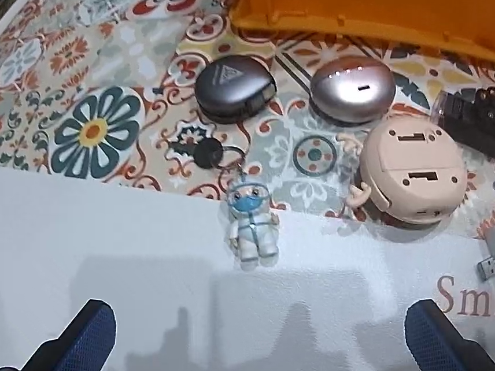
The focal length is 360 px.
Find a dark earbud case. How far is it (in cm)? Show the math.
Position in the image: (233, 88)
Opposite edges: (197, 103), (270, 74)
Size in the image = sqrt((270 - 197)^2 + (103 - 74)^2) = 79 px
Actual size: about 5.7 cm
Distance = focal length * actual size / size in the image = 360 * 5.7 / 79 = 26.0 cm
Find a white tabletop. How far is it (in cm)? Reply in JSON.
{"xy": [4, 273], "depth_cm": 23.6}
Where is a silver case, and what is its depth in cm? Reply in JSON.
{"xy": [353, 89], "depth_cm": 22.7}
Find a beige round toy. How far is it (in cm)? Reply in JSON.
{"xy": [413, 175], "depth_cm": 18.9}
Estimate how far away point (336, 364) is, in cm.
18.9
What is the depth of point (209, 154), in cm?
24.5
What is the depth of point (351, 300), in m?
0.202
